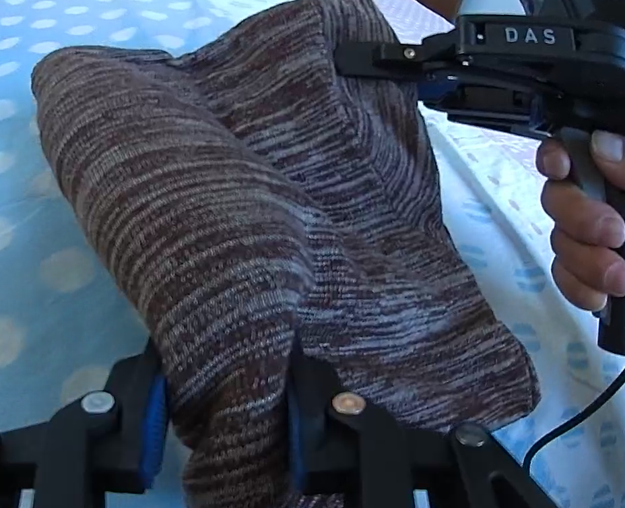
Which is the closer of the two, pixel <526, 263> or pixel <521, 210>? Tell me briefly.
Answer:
It's pixel <526, 263>.
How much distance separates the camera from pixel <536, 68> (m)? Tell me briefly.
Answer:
0.141 meters.
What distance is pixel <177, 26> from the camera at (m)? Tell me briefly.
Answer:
Estimated at 0.389 meters.
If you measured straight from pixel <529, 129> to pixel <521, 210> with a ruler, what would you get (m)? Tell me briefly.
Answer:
It's about 0.155 meters.
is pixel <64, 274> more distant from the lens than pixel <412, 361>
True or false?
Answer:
true
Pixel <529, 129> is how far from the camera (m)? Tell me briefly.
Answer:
Somewhere near 0.206 meters.
